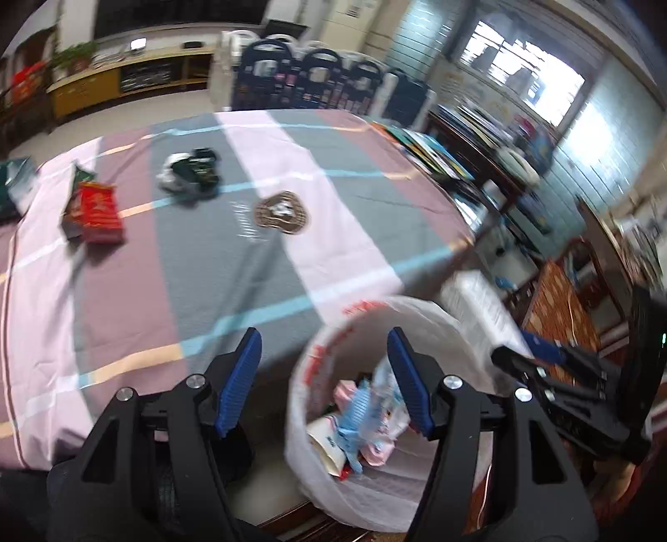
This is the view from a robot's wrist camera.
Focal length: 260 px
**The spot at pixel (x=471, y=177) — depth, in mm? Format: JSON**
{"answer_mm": 664}

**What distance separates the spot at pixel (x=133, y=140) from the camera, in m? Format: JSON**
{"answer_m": 0.347}

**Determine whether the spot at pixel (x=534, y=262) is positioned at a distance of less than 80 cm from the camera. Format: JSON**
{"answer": false}

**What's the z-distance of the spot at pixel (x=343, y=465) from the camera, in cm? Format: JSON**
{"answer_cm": 28.3}

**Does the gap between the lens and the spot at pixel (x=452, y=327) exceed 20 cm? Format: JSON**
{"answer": true}

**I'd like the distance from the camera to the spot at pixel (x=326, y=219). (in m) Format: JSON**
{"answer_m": 0.363}

